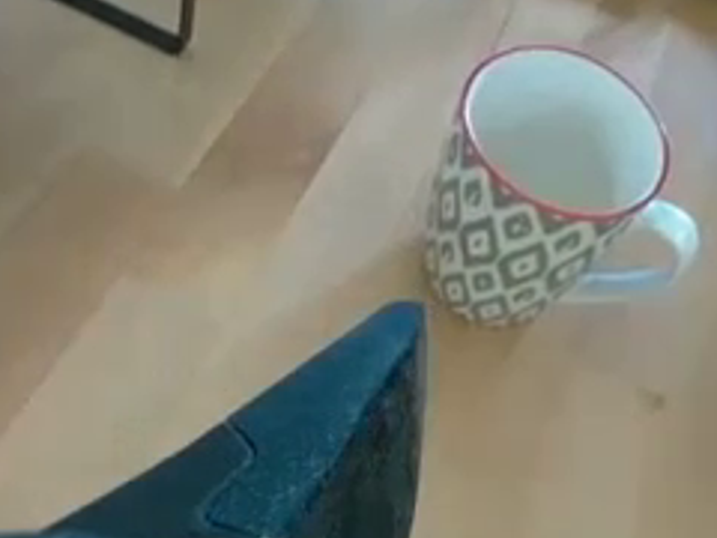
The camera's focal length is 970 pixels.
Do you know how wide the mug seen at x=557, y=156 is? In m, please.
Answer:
roughly 0.099 m
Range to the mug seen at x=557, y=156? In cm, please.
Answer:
roughly 41.0 cm
